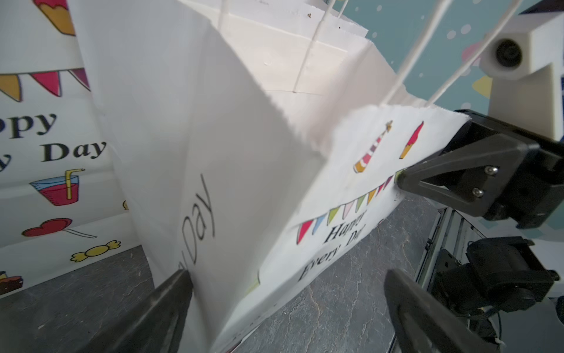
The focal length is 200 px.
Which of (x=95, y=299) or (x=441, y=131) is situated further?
(x=95, y=299)

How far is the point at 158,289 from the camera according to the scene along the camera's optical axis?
73 millimetres

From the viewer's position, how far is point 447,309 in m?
0.359

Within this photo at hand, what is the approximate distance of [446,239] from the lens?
491 mm

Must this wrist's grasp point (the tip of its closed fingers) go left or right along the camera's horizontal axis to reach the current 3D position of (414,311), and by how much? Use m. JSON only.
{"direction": "right", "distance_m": 0.050}

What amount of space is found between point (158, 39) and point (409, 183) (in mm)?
182

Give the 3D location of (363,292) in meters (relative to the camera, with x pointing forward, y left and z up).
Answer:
(0.323, -0.129, -0.186)

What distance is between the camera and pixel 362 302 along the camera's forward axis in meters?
0.313

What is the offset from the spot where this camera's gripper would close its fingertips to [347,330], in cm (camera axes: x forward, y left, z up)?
(18.3, -8.9, -16.0)

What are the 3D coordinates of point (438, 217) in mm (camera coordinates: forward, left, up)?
(543, -422, -120)

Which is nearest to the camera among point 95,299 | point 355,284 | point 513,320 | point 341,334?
point 95,299

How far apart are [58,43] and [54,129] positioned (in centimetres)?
5.0

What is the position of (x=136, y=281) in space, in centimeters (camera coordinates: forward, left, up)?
(22.9, 17.2, -12.0)

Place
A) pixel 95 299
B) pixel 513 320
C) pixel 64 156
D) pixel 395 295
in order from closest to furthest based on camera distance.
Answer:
1. pixel 395 295
2. pixel 64 156
3. pixel 95 299
4. pixel 513 320

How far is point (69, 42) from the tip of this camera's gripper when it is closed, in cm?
15.6

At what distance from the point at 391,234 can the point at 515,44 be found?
1.203ft

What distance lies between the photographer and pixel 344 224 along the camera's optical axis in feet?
0.374

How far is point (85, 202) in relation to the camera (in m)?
0.165

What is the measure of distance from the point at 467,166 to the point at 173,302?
0.667ft

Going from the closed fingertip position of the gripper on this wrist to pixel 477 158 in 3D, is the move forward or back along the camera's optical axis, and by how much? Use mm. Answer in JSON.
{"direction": "forward", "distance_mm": 53}

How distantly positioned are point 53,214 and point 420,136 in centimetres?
27.4

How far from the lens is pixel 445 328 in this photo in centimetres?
6.5

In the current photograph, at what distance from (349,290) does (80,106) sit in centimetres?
37.0

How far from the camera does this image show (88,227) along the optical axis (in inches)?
7.37

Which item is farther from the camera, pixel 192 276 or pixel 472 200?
pixel 472 200

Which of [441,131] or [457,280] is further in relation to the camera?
[457,280]

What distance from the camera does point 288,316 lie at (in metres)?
0.263
